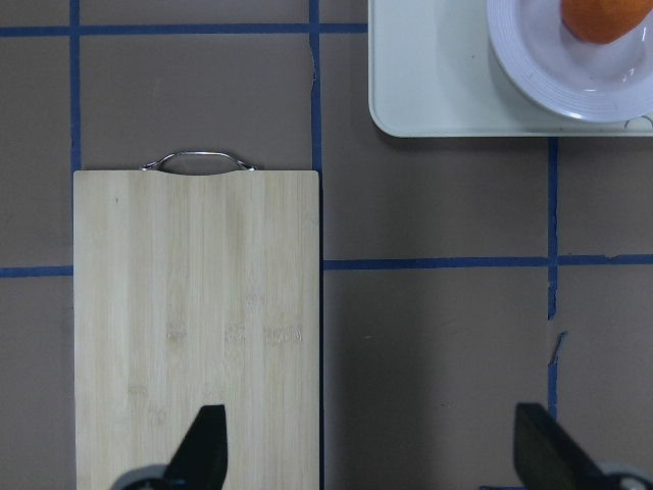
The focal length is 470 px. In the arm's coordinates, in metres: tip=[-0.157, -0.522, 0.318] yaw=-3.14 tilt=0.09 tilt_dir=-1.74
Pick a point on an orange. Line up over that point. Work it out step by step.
Orange: at (599, 20)
Where the gripper would land: (337, 298)
Gap right in the picture ≈ 0.238 m
Gap up in the picture ≈ 0.256 m
Picture right, in the arm's axes = (cos(yaw), sin(yaw)) = (cos(-3.14), sin(-3.14)) = (-1.000, -0.002)
Picture up, in the arm's axes = (-sin(yaw), cos(yaw)) = (0.002, -1.000)
Move = gap right × picture right + gap up × picture up = 0.238 × (-1.000, -0.002) + 0.256 × (0.002, -1.000) = (-0.237, -0.256) m
Goal = tip + move = (-0.157, -0.522) + (-0.237, -0.256) = (-0.394, -0.778) m
Distance to move = √((-0.237)² + (-0.256)²) = 0.349 m
Lined up before the move (within 0.02 m)? 0.349 ≥ 0.02, so no
